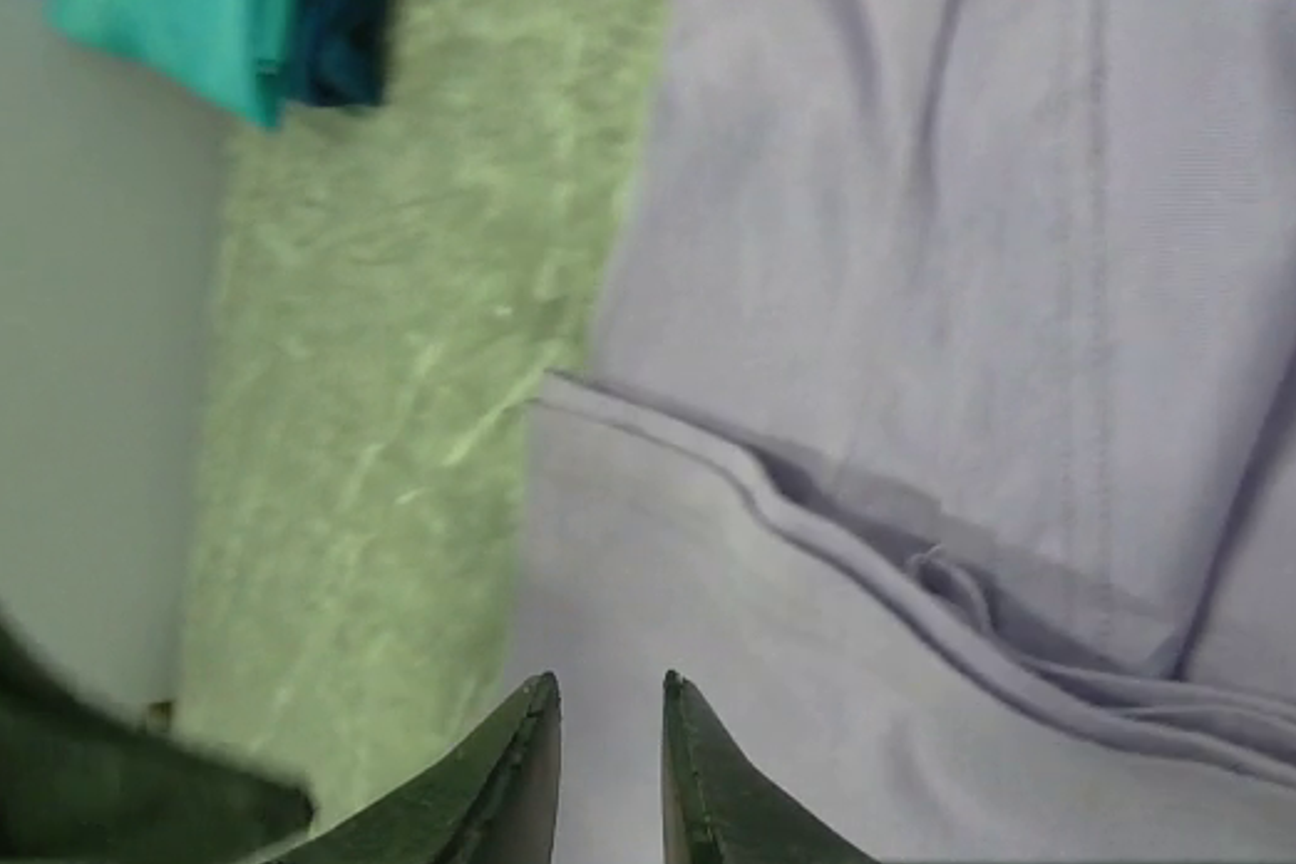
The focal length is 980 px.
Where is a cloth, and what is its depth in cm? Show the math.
Position in the image: (343, 23)
Opposite edges: (293, 41), (389, 50)
Size in the image = √((389 - 293)² + (50 - 41)²) = 96 px
Physical size ≈ 3.8 cm
Distance = focal length · physical size / size in the image = 980 · 3.8 / 96 = 38.8 cm
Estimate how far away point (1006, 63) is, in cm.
19.5
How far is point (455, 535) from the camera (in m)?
0.379
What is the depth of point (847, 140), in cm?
22.5
